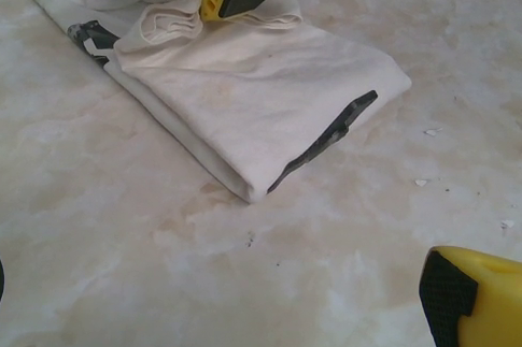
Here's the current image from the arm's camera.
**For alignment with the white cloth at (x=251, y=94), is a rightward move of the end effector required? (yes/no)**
Yes.

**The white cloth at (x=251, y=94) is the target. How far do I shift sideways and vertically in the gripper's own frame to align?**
Right: 2.8 cm / down: 4.7 cm.

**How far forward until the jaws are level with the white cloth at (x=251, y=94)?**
About 20.0 cm.

